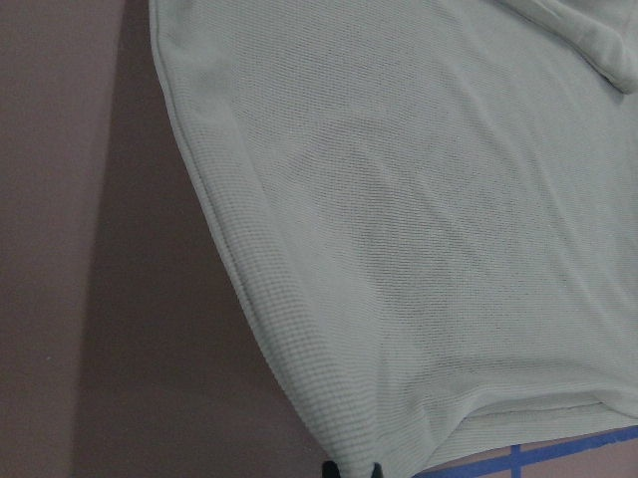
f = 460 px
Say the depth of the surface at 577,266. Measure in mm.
383 mm.

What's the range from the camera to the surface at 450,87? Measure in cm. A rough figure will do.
33 cm.

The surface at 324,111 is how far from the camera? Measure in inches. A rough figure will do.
11 in.

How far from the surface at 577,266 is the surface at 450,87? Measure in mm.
185 mm.

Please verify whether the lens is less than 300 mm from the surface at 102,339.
Yep.

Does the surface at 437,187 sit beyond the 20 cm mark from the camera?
Yep.

